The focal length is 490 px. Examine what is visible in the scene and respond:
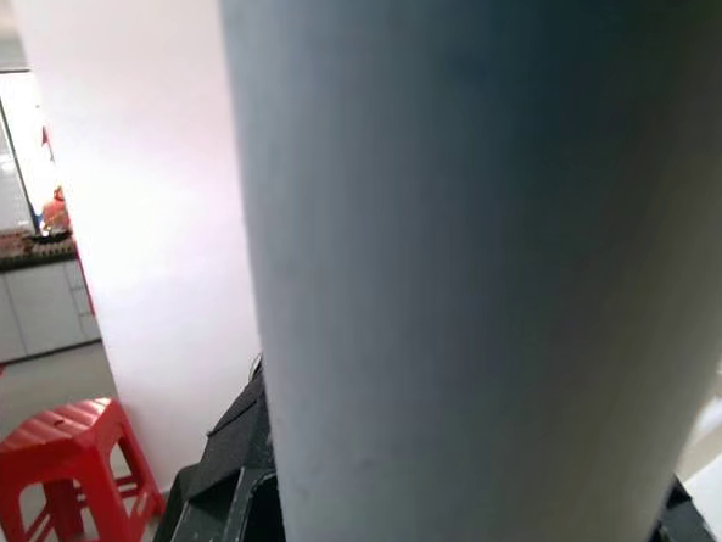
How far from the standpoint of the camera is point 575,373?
0.049 meters

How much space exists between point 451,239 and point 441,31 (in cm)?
1.7

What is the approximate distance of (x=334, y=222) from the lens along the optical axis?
0.047 m

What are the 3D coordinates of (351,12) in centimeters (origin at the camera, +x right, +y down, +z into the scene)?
(-0.1, -2.0, 3.9)

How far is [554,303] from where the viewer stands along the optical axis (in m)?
0.046

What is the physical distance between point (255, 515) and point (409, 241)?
0.147 feet

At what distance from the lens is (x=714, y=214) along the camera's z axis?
0.045 meters

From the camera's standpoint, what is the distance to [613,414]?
0.052 metres

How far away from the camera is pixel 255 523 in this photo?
65mm

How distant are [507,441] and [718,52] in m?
0.041

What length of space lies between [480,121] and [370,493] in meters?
0.043

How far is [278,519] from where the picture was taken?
0.225 ft

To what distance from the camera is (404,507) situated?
5.8cm

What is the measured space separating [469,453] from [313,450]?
18 mm

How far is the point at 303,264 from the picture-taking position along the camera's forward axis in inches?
1.98

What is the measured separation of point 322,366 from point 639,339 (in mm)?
33

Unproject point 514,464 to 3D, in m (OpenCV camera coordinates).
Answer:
(0.017, 0.021, 0.054)

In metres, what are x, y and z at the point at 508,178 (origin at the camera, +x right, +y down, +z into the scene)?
(0.013, -0.008, 0.042)
